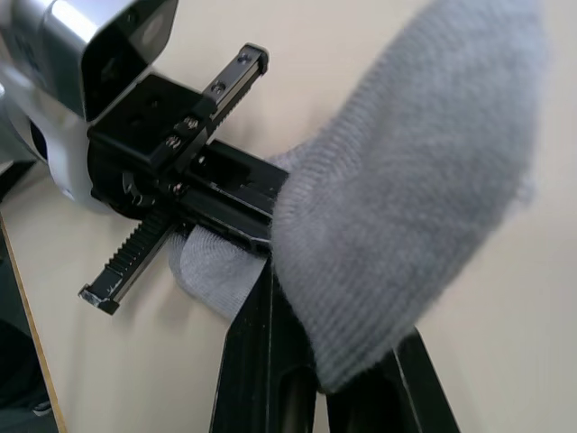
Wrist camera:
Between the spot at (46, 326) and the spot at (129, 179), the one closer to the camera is the spot at (129, 179).
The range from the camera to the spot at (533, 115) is 6.9 centimeters.
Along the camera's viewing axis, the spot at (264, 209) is 12.9 centimeters out.
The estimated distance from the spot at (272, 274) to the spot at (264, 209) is 6.3 centimeters.
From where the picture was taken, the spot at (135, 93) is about 13.0 centimeters away.
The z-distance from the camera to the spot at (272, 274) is 6.8 centimeters.
